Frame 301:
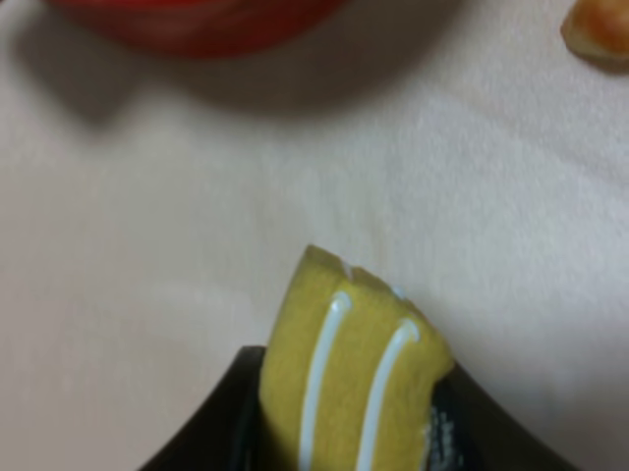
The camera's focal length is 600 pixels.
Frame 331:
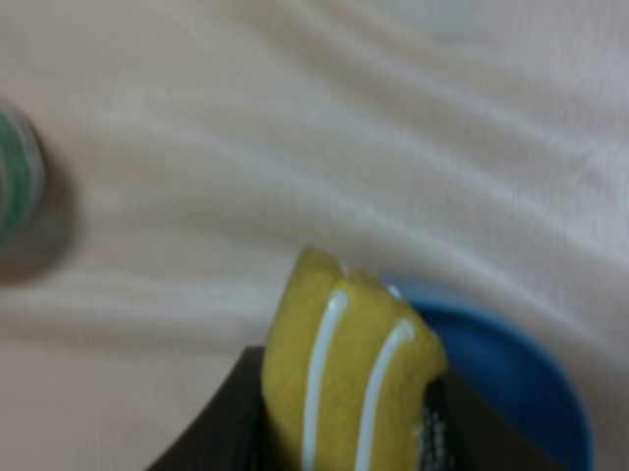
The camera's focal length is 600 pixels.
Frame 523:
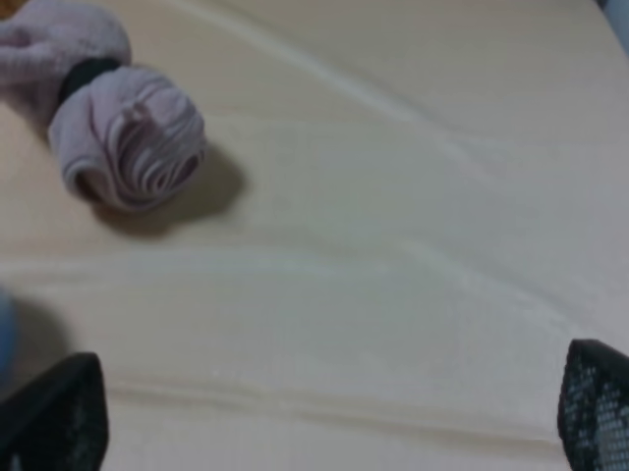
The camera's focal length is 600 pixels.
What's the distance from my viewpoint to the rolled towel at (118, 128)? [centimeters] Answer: about 38.2cm
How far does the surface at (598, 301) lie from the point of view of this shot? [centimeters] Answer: about 43.3cm
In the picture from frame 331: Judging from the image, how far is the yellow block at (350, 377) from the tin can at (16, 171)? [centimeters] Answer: about 15.7cm
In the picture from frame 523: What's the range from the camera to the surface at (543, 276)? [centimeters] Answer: about 44.2cm
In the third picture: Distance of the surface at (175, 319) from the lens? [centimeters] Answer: about 39.6cm
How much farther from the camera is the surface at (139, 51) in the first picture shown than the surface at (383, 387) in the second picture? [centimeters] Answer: 9.5cm
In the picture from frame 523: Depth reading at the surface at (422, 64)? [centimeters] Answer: about 57.0cm
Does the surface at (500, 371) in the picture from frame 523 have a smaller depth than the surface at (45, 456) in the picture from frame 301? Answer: no
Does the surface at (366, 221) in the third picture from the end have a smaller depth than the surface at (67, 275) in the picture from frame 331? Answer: yes
